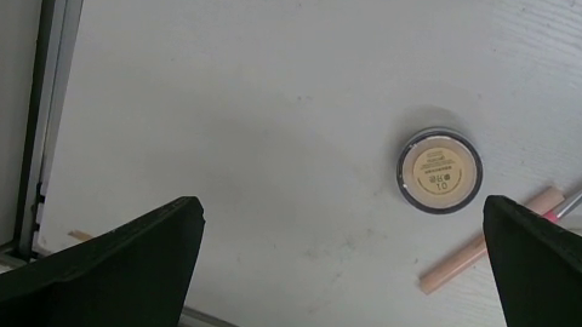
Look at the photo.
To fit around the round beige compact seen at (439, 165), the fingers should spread 6 centimeters.
